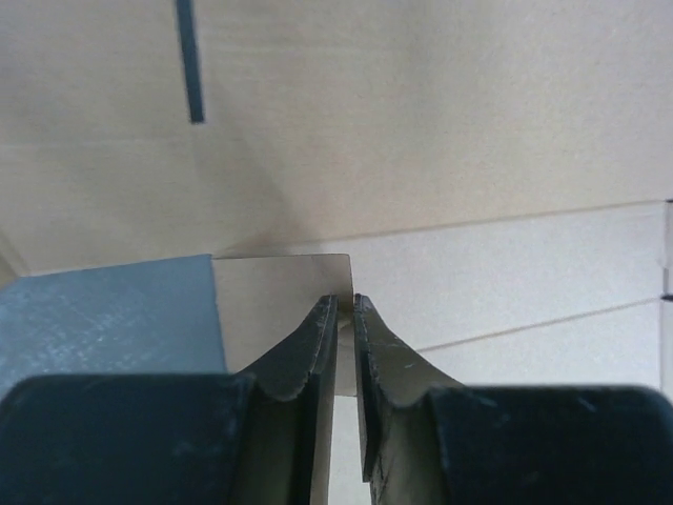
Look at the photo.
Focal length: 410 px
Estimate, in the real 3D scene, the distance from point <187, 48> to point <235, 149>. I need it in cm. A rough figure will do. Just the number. 4
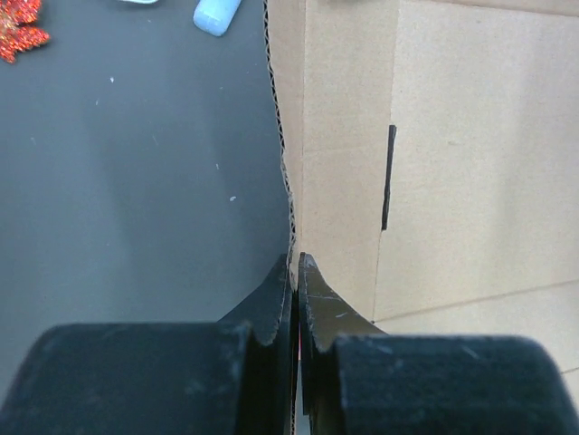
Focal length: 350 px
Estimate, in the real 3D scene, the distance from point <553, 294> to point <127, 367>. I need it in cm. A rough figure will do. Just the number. 29
